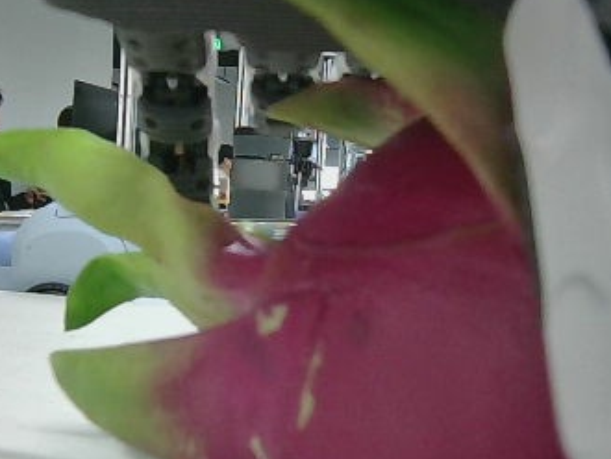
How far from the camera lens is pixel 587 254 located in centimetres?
6.6

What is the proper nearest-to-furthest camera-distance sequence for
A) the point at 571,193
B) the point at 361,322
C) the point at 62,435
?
the point at 571,193 < the point at 361,322 < the point at 62,435

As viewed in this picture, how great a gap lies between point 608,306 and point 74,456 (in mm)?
196

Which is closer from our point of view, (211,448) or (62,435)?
(211,448)

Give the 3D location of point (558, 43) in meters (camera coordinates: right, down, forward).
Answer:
(0.020, -0.015, 0.070)

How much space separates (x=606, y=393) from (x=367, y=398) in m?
0.027

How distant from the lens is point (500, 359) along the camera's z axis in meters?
0.078

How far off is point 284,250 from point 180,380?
0.074 ft

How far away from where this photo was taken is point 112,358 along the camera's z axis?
0.380ft

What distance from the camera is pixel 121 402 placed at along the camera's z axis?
114 millimetres

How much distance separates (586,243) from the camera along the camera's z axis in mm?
66

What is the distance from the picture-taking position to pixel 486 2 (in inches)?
3.41

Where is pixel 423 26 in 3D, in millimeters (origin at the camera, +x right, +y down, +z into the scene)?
(11, -20, 84)

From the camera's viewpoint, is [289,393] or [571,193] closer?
[571,193]

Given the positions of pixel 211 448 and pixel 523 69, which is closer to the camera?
pixel 523 69

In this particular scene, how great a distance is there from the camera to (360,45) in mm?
87

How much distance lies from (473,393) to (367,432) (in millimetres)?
12

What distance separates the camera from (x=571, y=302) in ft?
0.220

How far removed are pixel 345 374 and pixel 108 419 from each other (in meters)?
0.043

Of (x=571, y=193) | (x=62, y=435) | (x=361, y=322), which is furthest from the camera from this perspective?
(x=62, y=435)

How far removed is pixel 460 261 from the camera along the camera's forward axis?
3.28 inches

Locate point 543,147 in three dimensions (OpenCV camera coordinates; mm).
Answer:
(19, -7, 70)
